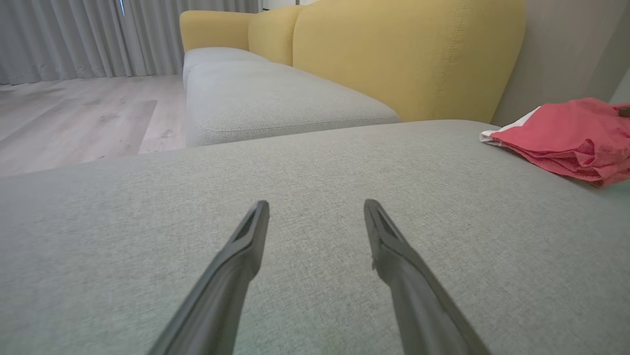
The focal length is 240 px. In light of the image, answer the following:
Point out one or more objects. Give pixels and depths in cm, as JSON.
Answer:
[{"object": "yellow backrest", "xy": [409, 54], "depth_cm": 67.7}, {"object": "garment", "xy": [570, 133], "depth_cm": 29.6}]

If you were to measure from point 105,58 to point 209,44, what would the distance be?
1.448 metres

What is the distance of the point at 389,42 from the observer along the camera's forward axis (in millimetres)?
738

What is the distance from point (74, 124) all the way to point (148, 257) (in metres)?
1.881

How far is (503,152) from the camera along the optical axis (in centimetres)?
34.1

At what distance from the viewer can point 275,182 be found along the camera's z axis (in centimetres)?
22.6

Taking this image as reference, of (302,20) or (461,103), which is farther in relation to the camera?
(302,20)

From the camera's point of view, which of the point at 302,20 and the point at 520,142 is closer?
the point at 520,142

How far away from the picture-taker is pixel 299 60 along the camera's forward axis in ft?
4.543

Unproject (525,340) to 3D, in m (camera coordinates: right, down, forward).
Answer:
(0.114, 0.083, 0.123)

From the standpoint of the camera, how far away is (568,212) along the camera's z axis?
0.734ft

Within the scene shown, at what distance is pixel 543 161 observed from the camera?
30.9cm

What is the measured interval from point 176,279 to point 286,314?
6.7 cm

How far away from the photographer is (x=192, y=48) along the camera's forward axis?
2271mm

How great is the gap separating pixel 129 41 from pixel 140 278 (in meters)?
3.685

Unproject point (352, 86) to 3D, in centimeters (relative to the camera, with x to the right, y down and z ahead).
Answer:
(14.8, -40.0, 94.2)

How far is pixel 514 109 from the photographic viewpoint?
735 mm

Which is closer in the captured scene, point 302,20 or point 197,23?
point 302,20
